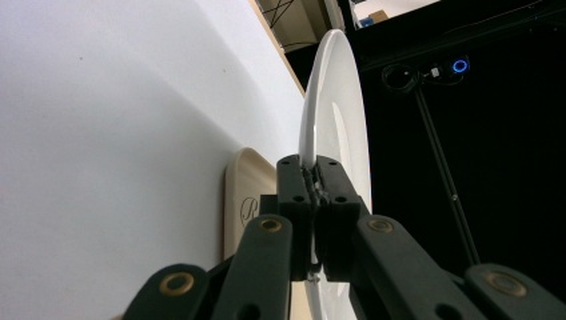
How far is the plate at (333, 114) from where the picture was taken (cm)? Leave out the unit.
24.1
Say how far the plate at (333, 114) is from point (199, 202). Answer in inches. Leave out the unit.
5.0
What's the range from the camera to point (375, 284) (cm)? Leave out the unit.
6.1
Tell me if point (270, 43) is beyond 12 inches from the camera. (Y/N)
Y.
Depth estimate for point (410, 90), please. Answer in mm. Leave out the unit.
1134
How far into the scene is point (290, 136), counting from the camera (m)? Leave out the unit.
0.434
